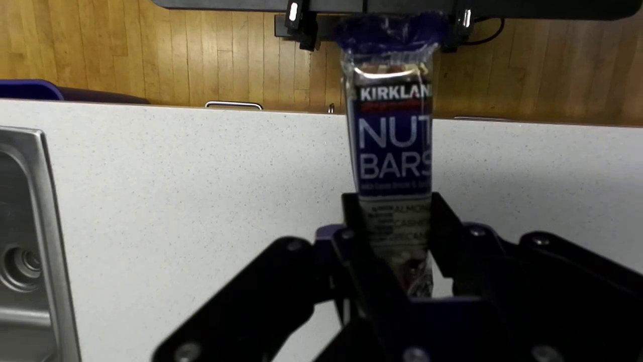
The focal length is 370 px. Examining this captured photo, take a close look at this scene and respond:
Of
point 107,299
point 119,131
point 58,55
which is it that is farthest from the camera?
point 58,55

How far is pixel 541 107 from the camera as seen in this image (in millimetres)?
1319

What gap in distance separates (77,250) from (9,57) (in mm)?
1299

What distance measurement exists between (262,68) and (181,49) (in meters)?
0.313

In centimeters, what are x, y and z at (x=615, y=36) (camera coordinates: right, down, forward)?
(97.7, -47.3, 123.5)

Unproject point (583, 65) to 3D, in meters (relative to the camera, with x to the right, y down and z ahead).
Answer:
(0.894, -0.385, 1.269)

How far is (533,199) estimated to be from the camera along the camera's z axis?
533 millimetres

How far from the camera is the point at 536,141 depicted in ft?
1.681

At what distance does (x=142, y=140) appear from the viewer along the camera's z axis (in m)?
0.559

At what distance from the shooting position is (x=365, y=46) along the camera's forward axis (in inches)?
5.29

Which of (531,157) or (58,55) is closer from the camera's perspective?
(531,157)

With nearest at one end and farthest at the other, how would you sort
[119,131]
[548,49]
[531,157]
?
[531,157] → [119,131] → [548,49]

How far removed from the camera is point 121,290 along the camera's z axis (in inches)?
24.88

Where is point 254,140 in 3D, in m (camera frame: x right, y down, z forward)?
(-0.105, -0.054, 0.545)

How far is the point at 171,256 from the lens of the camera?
1.989ft

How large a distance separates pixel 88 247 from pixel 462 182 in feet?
2.008

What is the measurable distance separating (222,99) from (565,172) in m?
1.196

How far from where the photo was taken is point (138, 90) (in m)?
1.431

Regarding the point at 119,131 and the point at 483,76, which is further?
the point at 483,76

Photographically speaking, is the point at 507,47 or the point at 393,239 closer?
the point at 393,239

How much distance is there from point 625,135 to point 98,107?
755 millimetres

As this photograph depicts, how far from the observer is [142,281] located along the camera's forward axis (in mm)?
624

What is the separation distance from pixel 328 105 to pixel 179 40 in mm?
608
